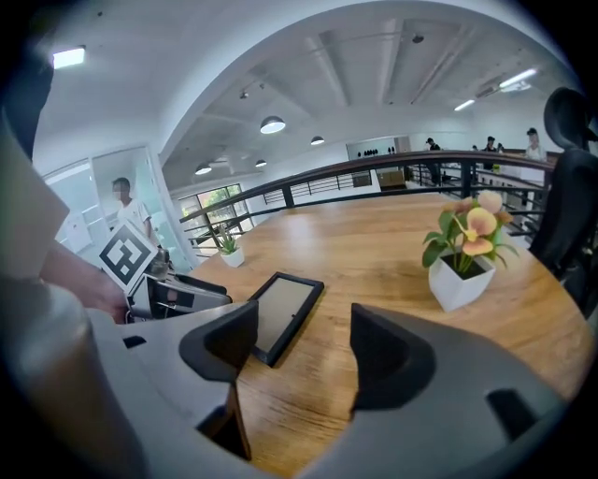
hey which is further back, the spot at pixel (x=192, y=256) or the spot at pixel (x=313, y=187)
The spot at pixel (x=313, y=187).

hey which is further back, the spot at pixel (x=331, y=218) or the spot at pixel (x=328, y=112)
The spot at pixel (x=328, y=112).

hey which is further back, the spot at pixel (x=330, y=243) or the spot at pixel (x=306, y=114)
The spot at pixel (x=306, y=114).

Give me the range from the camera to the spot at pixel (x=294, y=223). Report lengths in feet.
2.1 ft.

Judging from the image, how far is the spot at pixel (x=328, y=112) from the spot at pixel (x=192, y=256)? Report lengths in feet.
19.1 ft.

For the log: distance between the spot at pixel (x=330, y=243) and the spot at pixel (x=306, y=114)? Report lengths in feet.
17.6 ft.

